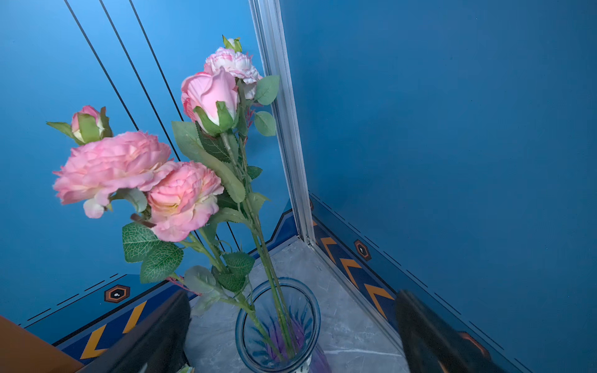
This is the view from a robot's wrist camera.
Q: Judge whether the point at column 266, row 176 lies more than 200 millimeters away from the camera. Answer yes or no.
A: Yes
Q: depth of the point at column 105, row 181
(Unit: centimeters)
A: Roughly 12.8 centimeters
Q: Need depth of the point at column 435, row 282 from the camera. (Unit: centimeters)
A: Roughly 29.9 centimeters
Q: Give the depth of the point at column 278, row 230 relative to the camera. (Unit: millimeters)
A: Roughly 628 millimeters
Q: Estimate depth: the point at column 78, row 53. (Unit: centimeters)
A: Roughly 29.8 centimeters
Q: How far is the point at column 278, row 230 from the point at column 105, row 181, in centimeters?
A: Roughly 52.3 centimeters
